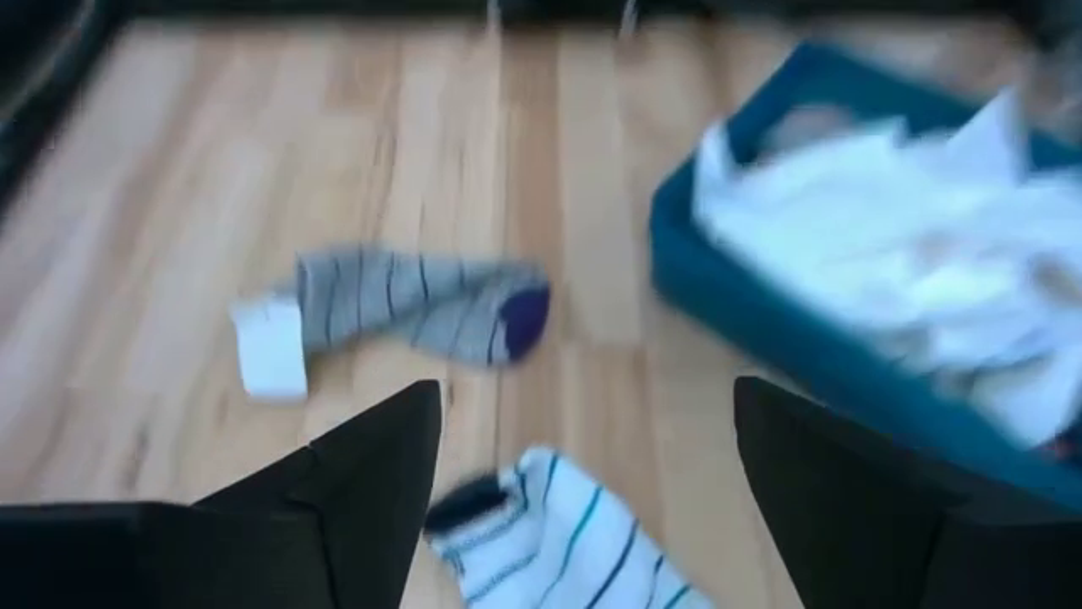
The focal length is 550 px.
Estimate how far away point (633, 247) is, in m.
0.333
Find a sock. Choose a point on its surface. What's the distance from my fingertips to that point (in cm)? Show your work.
Where the fingertips would meet: pixel (595, 406), depth ≈ 11.0 cm
Sock: pixel (464, 307), depth ≈ 30.2 cm
Forward = object depth − fingertip depth = 30.2 − 11.0 = 19.2 cm
Right of the fingertips ≈ -5.4 cm
Down from the fingertips ≈ -2.1 cm
Distance = √(forward² + right² + down²) = √(19.2² + (-5.4)² + (-2.1)²) = 20.1 cm
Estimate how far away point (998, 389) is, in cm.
23.4
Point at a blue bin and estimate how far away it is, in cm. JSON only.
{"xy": [704, 281], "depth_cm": 27.2}
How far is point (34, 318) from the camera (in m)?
0.310
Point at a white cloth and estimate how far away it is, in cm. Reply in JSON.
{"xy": [910, 234], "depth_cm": 23.8}
